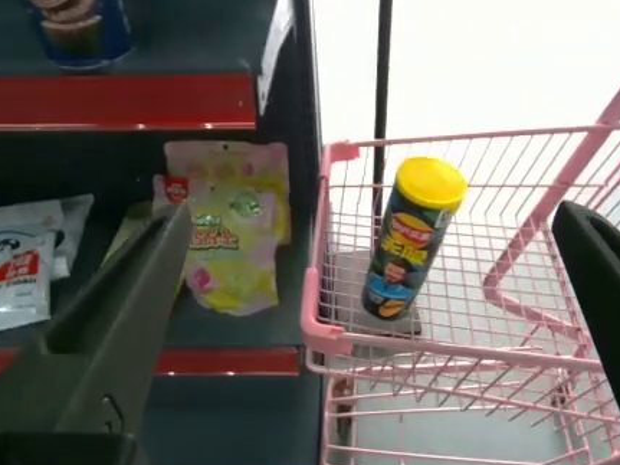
**How far is point x=256, y=167 from me, looking through this camera?**
67.0 centimetres.

**camera distance: point x=514, y=91 less than point x=294, y=156? Answer yes or no.**
No.

**What depth does the camera see point x=65, y=377 at?**
7.2 centimetres.

**depth from camera for point x=181, y=161**
66.6 centimetres.

**Depth of point x=232, y=180 from the viewer?**
67.3 centimetres.

**Report the point-to-point distance between point x=232, y=180 and point x=514, y=91.**
193.0 centimetres.

